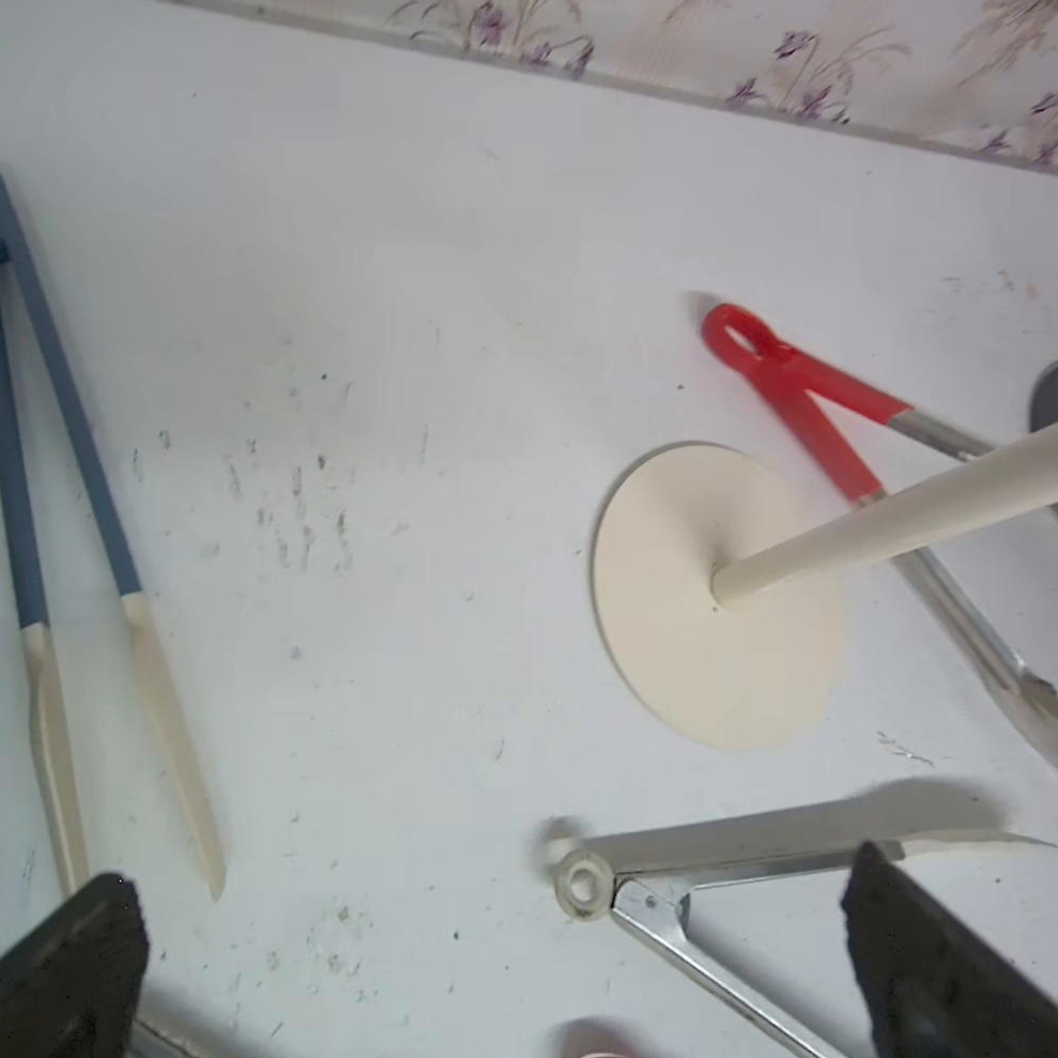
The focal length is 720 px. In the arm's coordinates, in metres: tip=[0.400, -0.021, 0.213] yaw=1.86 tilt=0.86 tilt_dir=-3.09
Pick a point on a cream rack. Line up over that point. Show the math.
Cream rack: pixel (708, 664)
Going straight down, the gripper lands at: (361, 824)
Gap right in the picture ≈ 0.155 m
Gap up in the picture ≈ 0.062 m
Picture right, in the arm's axes = (cos(yaw), sin(yaw)) = (cos(1.86), sin(1.86)) = (-0.285, 0.958)
Picture up, in the arm's axes = (-sin(yaw), cos(yaw)) = (-0.958, -0.285)
Move = gap right * picture right + gap up * picture up = 0.155 * (-0.285, 0.958) + 0.062 * (-0.958, -0.285) = (-0.104, 0.131) m
New position = tip + move = (0.400, -0.021) + (-0.104, 0.131) = (0.296, 0.110) m
Length of the move = sqrt((-0.104)^2 + 0.131^2) = 0.167 m
Lined up to begin with (within 0.02 m)? 0.167 >= 0.02, so no
